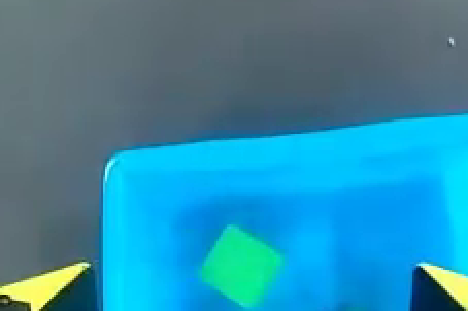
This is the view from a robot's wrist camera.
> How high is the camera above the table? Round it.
~9 in
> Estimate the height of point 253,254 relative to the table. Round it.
~1 in
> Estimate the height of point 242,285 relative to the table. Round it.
~1 in
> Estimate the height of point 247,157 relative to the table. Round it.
~3 in
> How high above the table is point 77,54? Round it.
~0 in
